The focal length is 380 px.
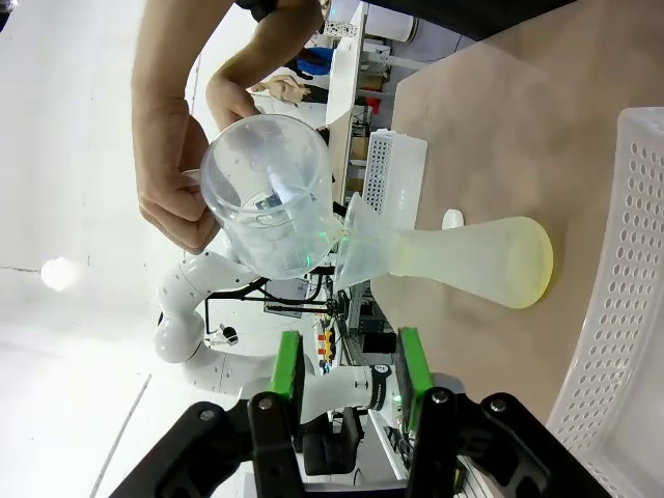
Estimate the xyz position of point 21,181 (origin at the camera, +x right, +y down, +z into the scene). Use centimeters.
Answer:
(-395.7, -95.1, 350.1)

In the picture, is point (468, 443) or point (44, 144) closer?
point (468, 443)

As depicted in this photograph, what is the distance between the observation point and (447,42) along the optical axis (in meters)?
2.394

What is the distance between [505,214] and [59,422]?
3.808 m

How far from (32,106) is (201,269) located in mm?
4599

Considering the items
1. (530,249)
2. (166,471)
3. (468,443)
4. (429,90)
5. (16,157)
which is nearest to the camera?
(166,471)

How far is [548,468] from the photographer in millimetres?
68

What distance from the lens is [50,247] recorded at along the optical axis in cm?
389.0

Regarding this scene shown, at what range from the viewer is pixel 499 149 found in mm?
466

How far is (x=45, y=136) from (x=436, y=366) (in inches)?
195.71

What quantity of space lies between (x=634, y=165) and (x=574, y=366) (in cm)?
14.5

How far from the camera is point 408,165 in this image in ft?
2.361

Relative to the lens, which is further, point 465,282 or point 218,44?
point 218,44

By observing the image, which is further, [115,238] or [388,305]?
[115,238]

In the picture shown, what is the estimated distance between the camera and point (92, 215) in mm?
3982

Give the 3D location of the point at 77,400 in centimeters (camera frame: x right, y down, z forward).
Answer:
(-250.8, 141.3, 287.2)

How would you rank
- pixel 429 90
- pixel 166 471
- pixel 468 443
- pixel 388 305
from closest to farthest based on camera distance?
pixel 166 471 < pixel 468 443 < pixel 429 90 < pixel 388 305

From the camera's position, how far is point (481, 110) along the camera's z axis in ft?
1.681

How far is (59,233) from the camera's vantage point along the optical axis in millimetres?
3886

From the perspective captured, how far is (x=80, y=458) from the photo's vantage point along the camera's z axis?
2314 mm

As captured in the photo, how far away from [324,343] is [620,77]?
2063 mm

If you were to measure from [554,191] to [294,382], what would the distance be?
363 mm

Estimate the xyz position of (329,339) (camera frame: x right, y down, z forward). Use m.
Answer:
(-0.027, 0.481, 2.130)
